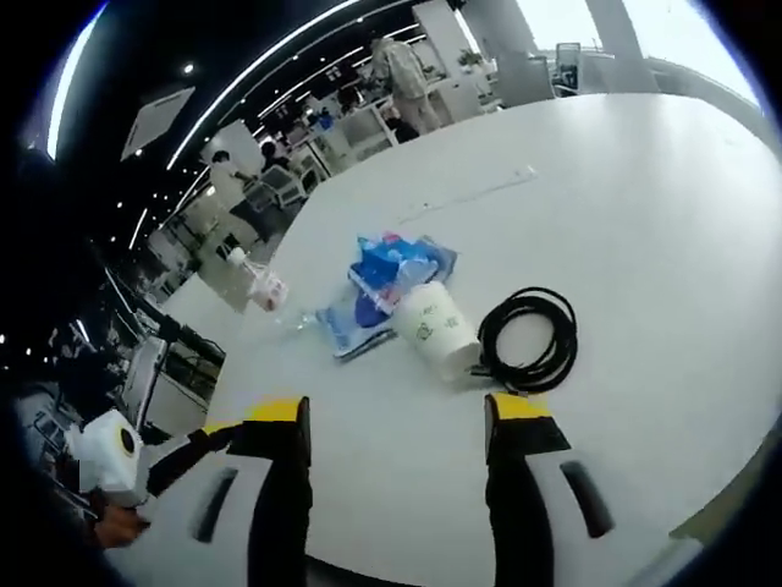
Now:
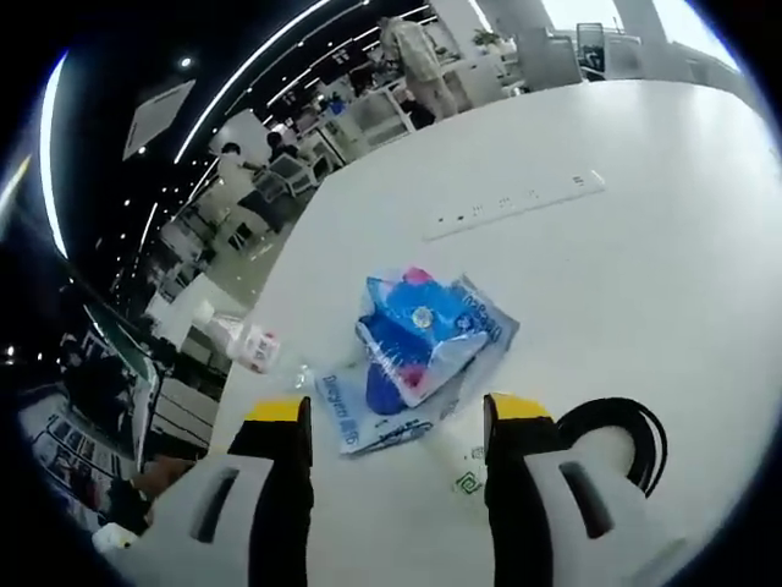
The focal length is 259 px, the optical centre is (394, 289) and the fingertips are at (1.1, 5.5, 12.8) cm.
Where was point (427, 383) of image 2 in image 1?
[397, 294]
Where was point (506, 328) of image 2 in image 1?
[449, 258]
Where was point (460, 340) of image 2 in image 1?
[419, 264]
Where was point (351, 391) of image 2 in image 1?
[343, 317]
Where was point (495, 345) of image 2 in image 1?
[443, 270]
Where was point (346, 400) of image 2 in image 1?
[339, 323]
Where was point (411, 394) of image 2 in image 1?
[387, 304]
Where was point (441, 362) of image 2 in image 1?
[407, 279]
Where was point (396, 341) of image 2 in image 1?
[377, 272]
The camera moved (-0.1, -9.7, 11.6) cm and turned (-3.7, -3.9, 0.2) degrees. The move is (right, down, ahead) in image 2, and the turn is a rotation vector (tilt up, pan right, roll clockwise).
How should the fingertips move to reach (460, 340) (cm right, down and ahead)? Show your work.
Same point in image 1: (419, 264)
Lens distortion: small
Corrected for the turn = (419, 264) rotated by (3.7, 3.9, -0.2) degrees = (437, 247)
Parallax in y = 247 - 340 = -93 px
Pixels from centre = 247 - 289 = -42 px
Depth = (focal length × move down - pixels from centre × move ahead) / parallax = (259 × (-9.7) - (-42) × 11.6) / (-93) = (-2512.3 - (-487.2)) / (-93) = -2025.1 / (-93) = 21.8 cm
Right of the camera ≈ 5.7 cm
Down from the camera ≈ 4.4 cm
From the fingertips = (right, down, depth) - fingertips = (5.7, 4.4, 21.8) - (1.1, 5.5, 12.8) = (4.6, -1.1, 9.0) cm
Between the fingers? no
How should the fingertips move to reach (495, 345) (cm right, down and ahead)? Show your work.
Same point in image 1: (443, 270)
Lens distortion: small
Corrected for the turn = (443, 270) rotated by (3.7, 3.9, -0.2) degrees = (462, 252)
Parallax in y = 252 - 345 = -93 px
Pixels from centre = 252 - 289 = -37 px
Depth = (focal length × move down - pixels from centre × move ahead) / parallax = (259 × (-9.7) - (-37) × 11.6) / (-93) = (-2512.3 - (-429.2)) / (-93) = -2083.1 / (-93) = 22.4 cm
Right of the camera ≈ 9.3 cm
Down from the camera ≈ 5.2 cm
From the fingertips = (right, down, depth) - fingertips = (9.3, 5.2, 22.4) - (1.1, 5.5, 12.8) = (8.2, -0.3, 9.6) cm
Between the fingers? no
